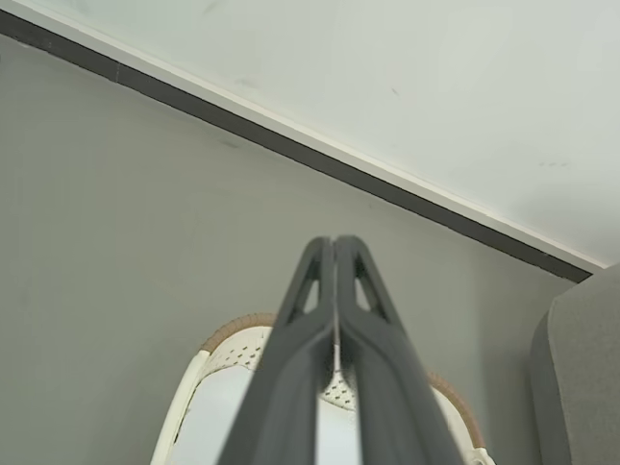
The picture puts the spot at (592, 445) at a depth of 528 mm.
The distance from the spot at (220, 305) to the spot at (598, 349) is 474 mm.
Comparing the spot at (457, 344) with the spot at (90, 219), the nearer to the camera is the spot at (90, 219).
